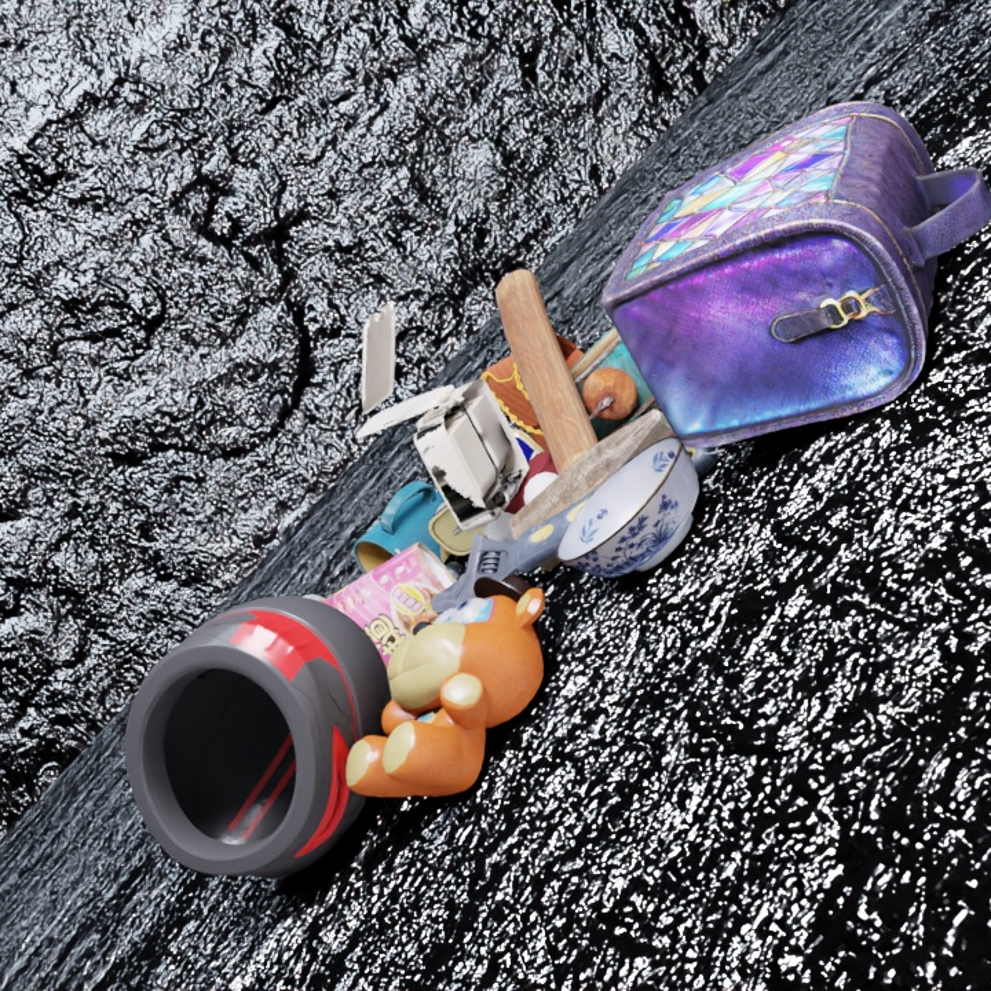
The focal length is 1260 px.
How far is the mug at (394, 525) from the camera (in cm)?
133.6
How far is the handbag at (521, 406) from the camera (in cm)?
127.5
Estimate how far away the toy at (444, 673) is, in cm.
81.2
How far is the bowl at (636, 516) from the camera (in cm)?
83.5
